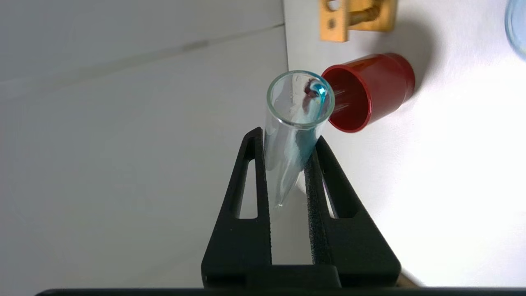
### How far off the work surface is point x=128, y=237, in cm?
38.4 centimetres.

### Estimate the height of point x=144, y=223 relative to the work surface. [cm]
34.8 centimetres.

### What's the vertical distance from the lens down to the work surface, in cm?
31.3 centimetres.

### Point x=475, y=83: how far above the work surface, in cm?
0.0 centimetres.

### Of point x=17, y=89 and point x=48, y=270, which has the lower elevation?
Point x=17, y=89.

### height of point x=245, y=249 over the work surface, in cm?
29.8 centimetres.

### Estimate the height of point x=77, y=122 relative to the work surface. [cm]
36.7 centimetres.

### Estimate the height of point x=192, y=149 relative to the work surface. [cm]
22.4 centimetres.

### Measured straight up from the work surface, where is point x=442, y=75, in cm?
0.0 centimetres.

